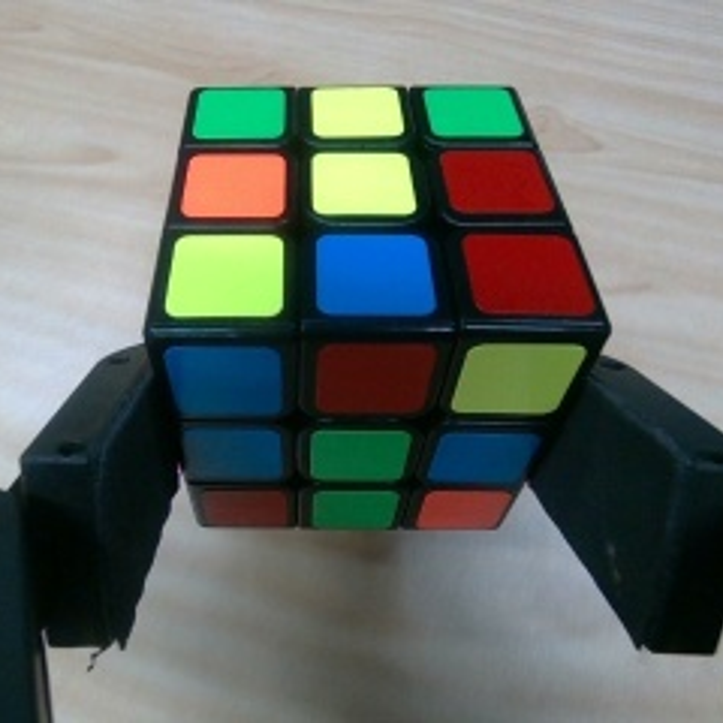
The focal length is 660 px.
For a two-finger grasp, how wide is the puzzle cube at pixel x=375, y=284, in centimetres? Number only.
5.0
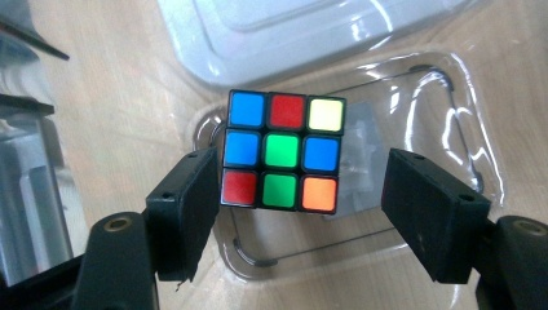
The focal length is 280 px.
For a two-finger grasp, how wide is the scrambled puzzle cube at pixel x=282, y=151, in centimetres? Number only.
5.1
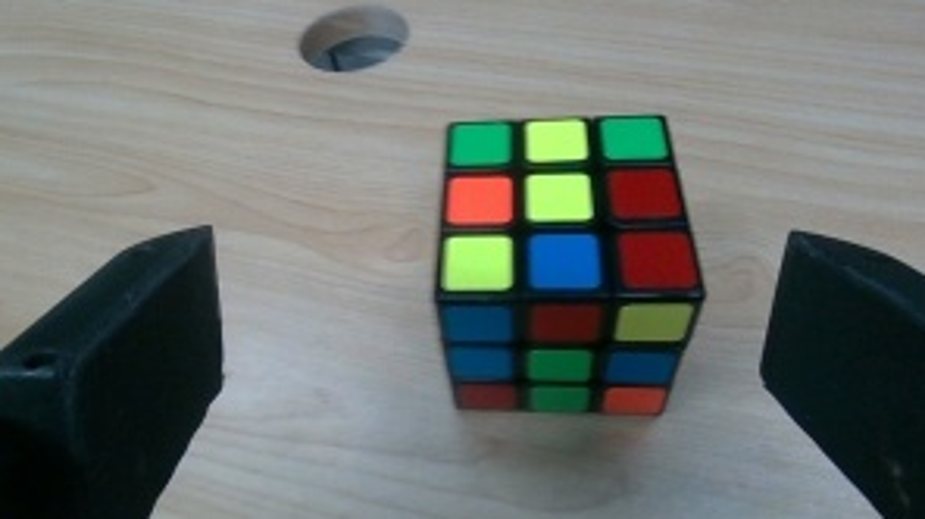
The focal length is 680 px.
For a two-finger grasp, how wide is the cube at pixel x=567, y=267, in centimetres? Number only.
5.4
